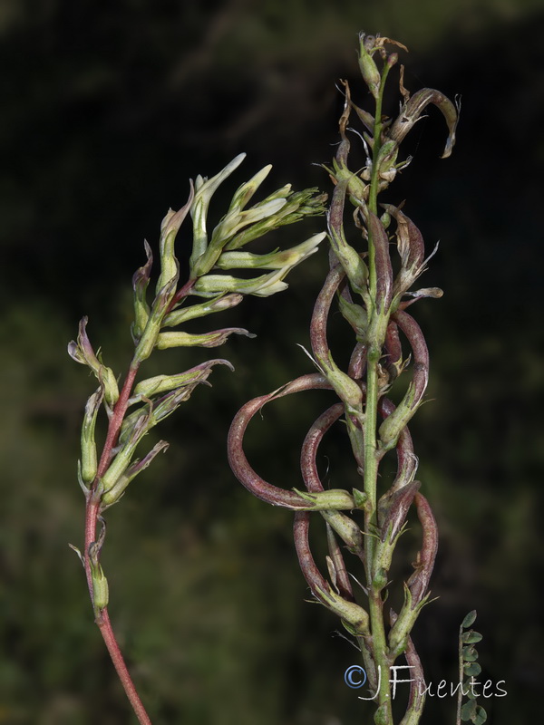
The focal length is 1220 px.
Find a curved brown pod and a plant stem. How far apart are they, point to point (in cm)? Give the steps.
Curved brown pod: pixel (239, 453), depth ~ 20.8 cm
Plant stem: pixel (374, 442), depth ~ 20.0 cm
Gap across the image ~ 2.2 cm
Depth gap = 20.8 - 20.0 = 0.8 cm
Straight-line distance = sqrt(gap across the image**2 + depth gap**2) = sqrt(2.2**2 + 0.8**2) = 2.3 cm
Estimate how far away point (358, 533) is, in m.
0.20
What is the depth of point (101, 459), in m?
0.21
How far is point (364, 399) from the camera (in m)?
0.21
